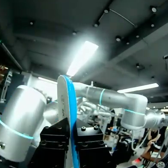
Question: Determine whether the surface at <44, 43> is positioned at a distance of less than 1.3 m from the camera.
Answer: no

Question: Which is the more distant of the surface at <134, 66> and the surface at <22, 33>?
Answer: surface at <134, 66>

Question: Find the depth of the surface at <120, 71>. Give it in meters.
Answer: 2.90

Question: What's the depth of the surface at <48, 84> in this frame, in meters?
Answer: 4.48

